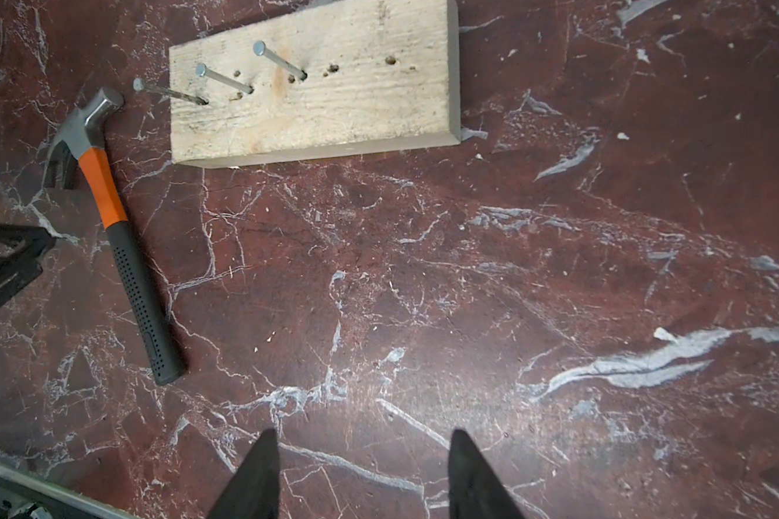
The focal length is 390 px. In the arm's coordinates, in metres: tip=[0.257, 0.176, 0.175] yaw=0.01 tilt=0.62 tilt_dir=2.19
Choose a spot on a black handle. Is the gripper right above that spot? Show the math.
Black handle: pixel (166, 361)
Going straight down, the gripper lands at: (463, 323)
Error right in the image: about -0.240 m
Error up in the image: about -0.048 m
Image right, in the arm's axes = (cos(yaw), sin(yaw)) = (cos(0.01), sin(0.01)) = (1.000, 0.010)
Image up, in the arm's axes = (-sin(yaw), cos(yaw)) = (-0.010, 1.000)
Move = error right * image right + error up * image up = -0.240 * (1.000, 0.010) + (-0.048) * (-0.010, 1.000) = (-0.240, -0.050) m
Goal = tip + move = (0.257, 0.176) + (-0.240, -0.050) = (0.017, 0.126) m
Distance to move = sqrt((-0.240)^2 + (-0.050)^2) = 0.245 m
Lined up (within 0.02 m)? 0.245 >= 0.02, so no
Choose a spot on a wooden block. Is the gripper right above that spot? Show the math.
Wooden block: pixel (376, 105)
Going straight down, the gripper lands at: (463, 323)
Error right in the image: about -0.042 m
Error up in the image: about 0.119 m
Image right, in the arm's axes = (cos(yaw), sin(yaw)) = (cos(0.01), sin(0.01)) = (1.000, 0.010)
Image up, in the arm's axes = (-sin(yaw), cos(yaw)) = (-0.010, 1.000)
Move = error right * image right + error up * image up = -0.042 * (1.000, 0.010) + 0.119 * (-0.010, 1.000) = (-0.043, 0.119) m
Goal = tip + move = (0.257, 0.176) + (-0.043, 0.119) = (0.214, 0.295) m
Distance to move = sqrt((-0.043)^2 + 0.119^2) = 0.127 m
Lined up (within 0.02 m)? 0.127 >= 0.02, so no
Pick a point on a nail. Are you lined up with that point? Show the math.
Nail: pixel (204, 72)
Going straight down, the gripper lands at: (463, 323)
Error right in the image: about -0.150 m
Error up in the image: about 0.146 m
Image right, in the arm's axes = (cos(yaw), sin(yaw)) = (cos(0.01), sin(0.01)) = (1.000, 0.010)
Image up, in the arm's axes = (-sin(yaw), cos(yaw)) = (-0.010, 1.000)
Move = error right * image right + error up * image up = -0.150 * (1.000, 0.010) + 0.146 * (-0.010, 1.000) = (-0.151, 0.144) m
Goal = tip + move = (0.257, 0.176) + (-0.151, 0.144) = (0.106, 0.320) m
Distance to move = sqrt((-0.151)^2 + 0.144^2) = 0.209 m
Lined up (within 0.02 m)? 0.209 >= 0.02, so no
